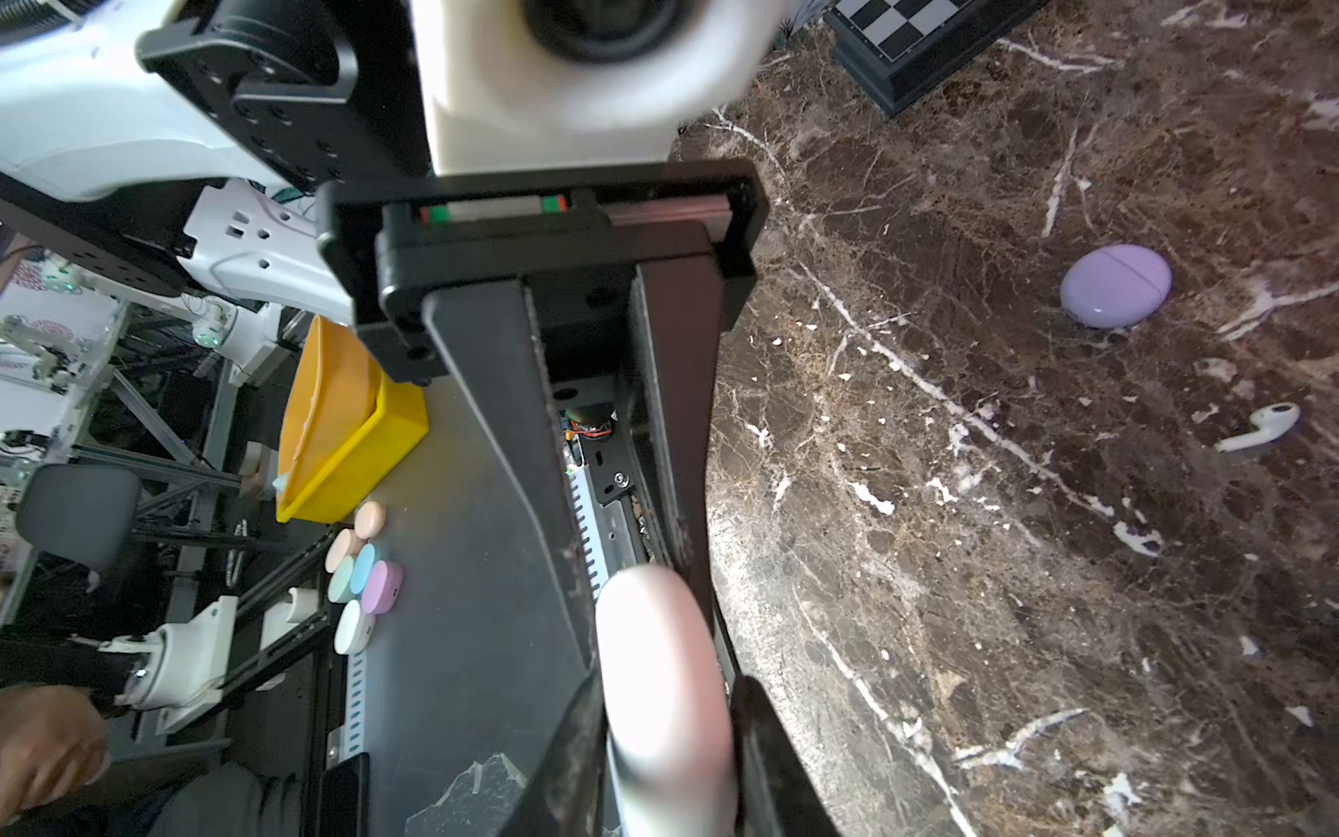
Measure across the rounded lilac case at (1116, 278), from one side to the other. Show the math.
Physical span ≈ 5.1 cm
Edges: (1116, 244), (1116, 329)
Span in the image = 329 − 244 = 85 px
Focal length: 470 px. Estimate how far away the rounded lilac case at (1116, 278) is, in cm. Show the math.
Depth = focal length × physical span ÷ span in the image = 470 × 5.1 ÷ 85 = 28.2 cm
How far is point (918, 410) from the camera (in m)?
0.340
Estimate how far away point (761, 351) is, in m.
0.423
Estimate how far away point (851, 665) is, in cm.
31.4
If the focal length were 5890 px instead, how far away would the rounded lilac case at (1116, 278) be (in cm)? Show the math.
Depth = focal length × physical span ÷ span in the image = 5890 × 5.1 ÷ 85 = 353.4 cm
